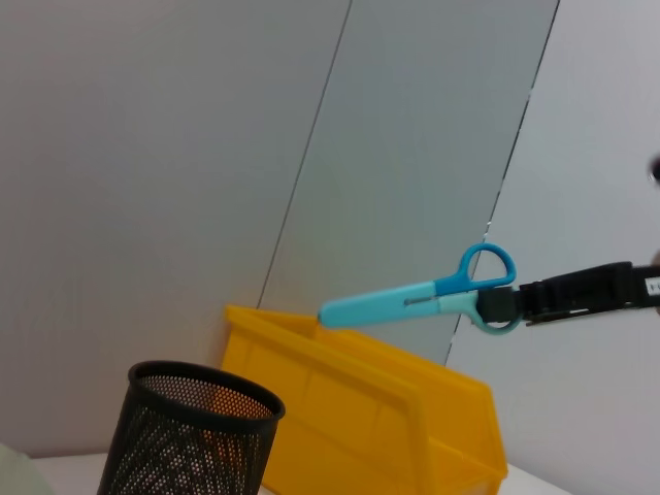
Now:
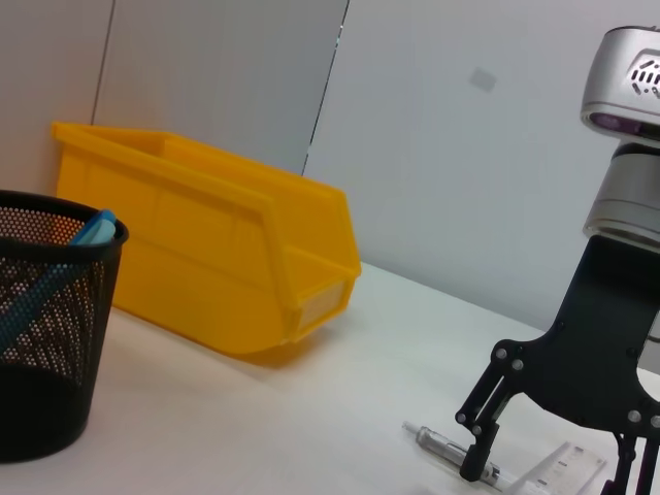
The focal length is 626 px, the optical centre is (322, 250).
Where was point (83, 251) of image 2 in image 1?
[242, 422]
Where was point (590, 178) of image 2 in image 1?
out of view
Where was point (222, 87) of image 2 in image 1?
[373, 278]
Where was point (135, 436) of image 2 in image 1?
out of view
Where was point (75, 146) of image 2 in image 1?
[242, 327]
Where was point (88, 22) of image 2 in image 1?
[266, 222]
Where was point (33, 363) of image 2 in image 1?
out of view
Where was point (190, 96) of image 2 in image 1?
[344, 286]
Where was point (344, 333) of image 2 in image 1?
out of view
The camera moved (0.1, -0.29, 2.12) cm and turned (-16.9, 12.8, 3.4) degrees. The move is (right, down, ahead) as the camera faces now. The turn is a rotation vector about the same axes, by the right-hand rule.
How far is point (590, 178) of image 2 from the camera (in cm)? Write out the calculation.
Match in image 1: out of view, so can't triangulate
Depth by eye ≈ 75.2 cm
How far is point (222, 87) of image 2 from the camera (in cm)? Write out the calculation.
Match in image 1: (373, 278)
Lens distortion: small
Corrected for the turn = (373, 278) rotated by (16.9, -12.8, -3.4) degrees = (227, 90)
Shift in x = 227 − 222 = 5 px, too small to triangulate
Depth by eye ≈ 63.6 cm
